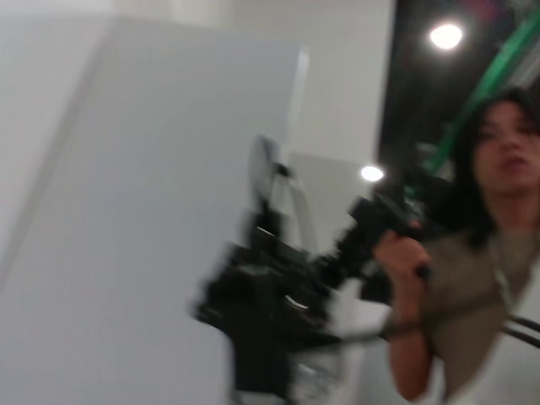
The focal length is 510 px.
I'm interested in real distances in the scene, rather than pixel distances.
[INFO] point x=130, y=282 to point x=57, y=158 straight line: 274 millimetres
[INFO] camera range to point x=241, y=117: 953 millimetres
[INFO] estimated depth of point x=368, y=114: 2154 millimetres
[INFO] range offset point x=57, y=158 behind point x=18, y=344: 149 millimetres
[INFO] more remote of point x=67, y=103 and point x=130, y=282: Point x=67, y=103
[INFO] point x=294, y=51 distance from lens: 1029 millimetres
